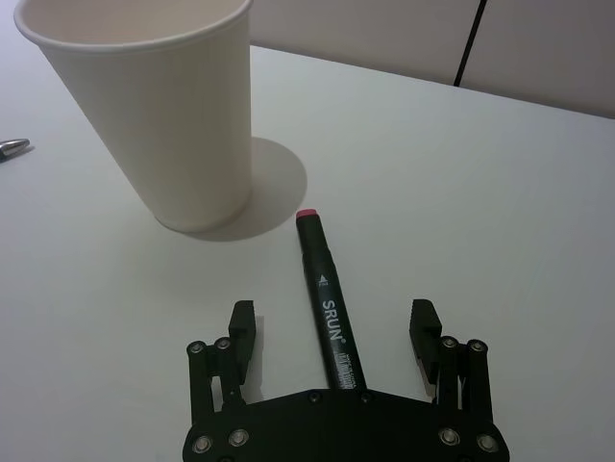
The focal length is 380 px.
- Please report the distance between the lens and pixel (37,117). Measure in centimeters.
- 28.7 cm
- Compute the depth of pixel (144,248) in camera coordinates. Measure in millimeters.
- 214 mm
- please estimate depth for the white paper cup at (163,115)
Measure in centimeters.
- 15.0 cm
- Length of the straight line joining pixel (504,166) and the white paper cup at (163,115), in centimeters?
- 22.1 cm
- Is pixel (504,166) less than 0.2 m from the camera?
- no
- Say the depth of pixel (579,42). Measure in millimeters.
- 268 mm
